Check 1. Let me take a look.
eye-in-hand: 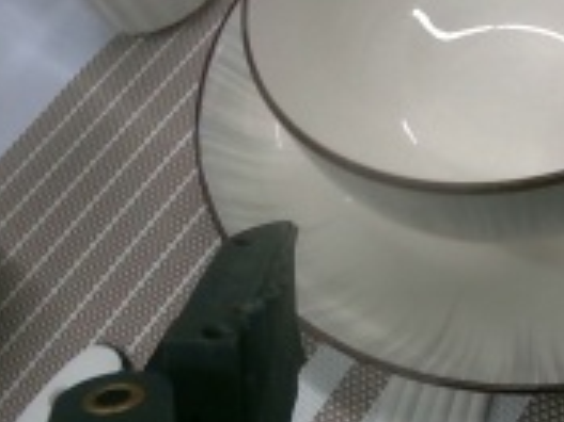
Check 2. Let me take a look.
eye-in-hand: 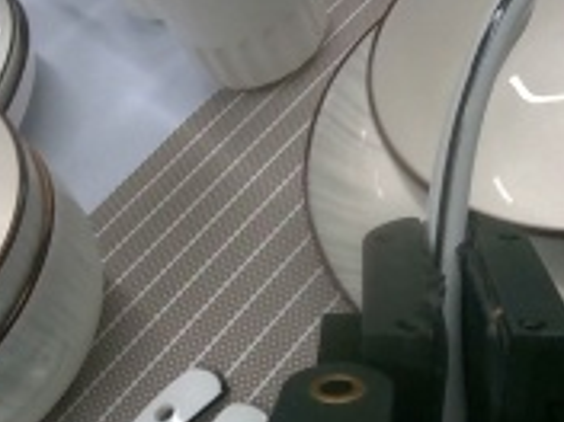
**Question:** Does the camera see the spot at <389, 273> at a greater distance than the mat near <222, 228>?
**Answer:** Nope.

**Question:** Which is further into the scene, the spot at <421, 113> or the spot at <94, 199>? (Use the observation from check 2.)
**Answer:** spot at <94, 199>

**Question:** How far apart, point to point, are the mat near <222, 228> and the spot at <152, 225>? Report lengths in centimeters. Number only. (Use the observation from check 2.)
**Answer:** 3.1

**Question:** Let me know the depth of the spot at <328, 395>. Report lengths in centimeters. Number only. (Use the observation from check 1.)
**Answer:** 19.1

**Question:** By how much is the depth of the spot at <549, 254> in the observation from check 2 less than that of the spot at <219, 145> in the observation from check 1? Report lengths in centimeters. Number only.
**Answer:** 6.0

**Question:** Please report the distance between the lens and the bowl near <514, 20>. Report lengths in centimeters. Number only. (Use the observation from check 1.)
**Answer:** 19.5

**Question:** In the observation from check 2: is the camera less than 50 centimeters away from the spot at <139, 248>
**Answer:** Yep.

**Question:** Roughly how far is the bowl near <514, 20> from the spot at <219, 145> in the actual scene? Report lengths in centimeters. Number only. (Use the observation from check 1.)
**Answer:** 9.2

